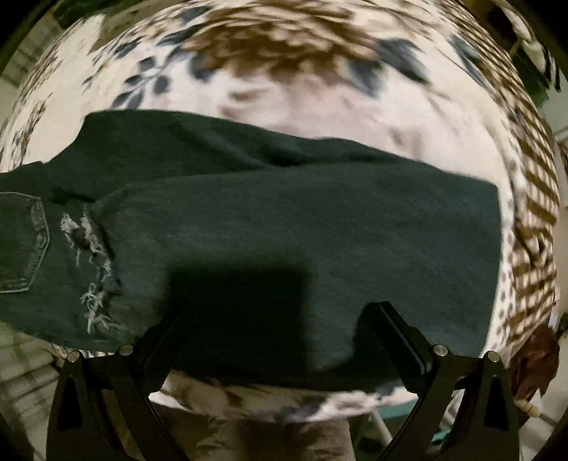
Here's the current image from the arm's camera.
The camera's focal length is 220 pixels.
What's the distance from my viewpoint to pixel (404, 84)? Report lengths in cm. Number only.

11.4

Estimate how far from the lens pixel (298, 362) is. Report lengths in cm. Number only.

10.5

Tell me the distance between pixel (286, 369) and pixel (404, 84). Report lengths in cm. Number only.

21.0

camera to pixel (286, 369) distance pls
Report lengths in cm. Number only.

10.6

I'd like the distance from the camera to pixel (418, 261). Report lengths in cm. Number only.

10.6

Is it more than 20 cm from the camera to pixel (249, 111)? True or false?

False

